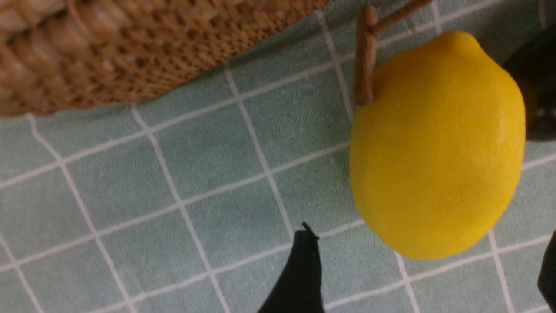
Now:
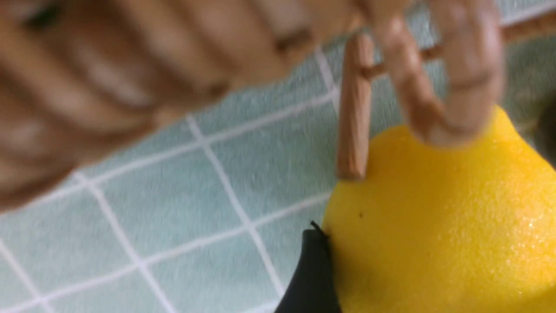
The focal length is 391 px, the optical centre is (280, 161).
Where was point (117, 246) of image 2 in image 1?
[163, 187]
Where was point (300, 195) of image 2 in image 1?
[311, 146]
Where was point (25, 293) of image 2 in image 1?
[84, 228]
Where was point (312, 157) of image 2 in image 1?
[320, 114]
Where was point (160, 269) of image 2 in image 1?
[196, 209]
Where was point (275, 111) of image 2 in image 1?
[293, 76]
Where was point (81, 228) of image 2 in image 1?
[137, 170]
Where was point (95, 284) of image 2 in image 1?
[142, 220]
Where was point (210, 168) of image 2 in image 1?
[240, 121]
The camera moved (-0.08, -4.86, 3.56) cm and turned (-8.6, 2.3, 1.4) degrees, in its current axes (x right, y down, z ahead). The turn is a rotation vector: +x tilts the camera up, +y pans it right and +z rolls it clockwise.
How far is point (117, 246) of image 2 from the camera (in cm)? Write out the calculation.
In image 1: (163, 187)
Lens distortion: small
Without the rotation = (163, 187) rotated by (8.6, -2.3, -1.4) degrees = (146, 131)
Parallax in y = 131 − 246 = -115 px
Pixels from centre = 131 − 161 = -30 px
Depth = (focal length × move down − pixels from centre × move ahead) ÷ parallax = (391 × (-4.86) − (-30) × 3.56) ÷ (-115) = (-1900.26 − (-106.8)) ÷ (-115) = -1793.46 ÷ (-115) = 15.6 cm
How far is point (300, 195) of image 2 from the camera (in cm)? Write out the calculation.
In image 1: (311, 146)
Lens distortion: small
Without the rotation = (311, 146) rotated by (8.6, -2.3, -1.4) degrees = (295, 86)
Parallax in y = 86 − 195 = -109 px
Pixels from centre = 86 − 161 = -75 px
Depth = (focal length × move down − pixels from centre × move ahead) ÷ parallax = (391 × (-4.86) − (-75) × 3.56) ÷ (-109) = (-1900.26 − (-267)) ÷ (-109) = -1633.26 ÷ (-109) = 15.0 cm
